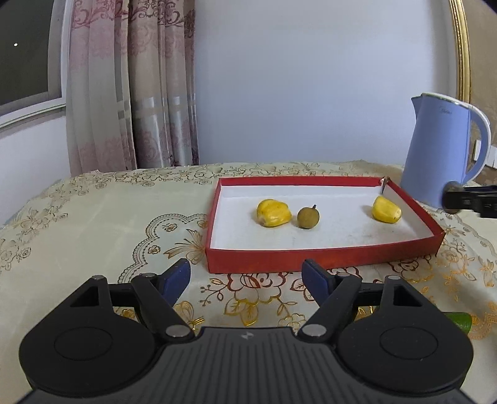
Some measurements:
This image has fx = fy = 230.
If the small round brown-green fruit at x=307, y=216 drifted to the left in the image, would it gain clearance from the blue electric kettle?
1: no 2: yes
2
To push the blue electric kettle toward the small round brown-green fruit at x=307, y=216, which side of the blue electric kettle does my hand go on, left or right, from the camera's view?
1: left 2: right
2
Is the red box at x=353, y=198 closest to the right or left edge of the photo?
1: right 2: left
1
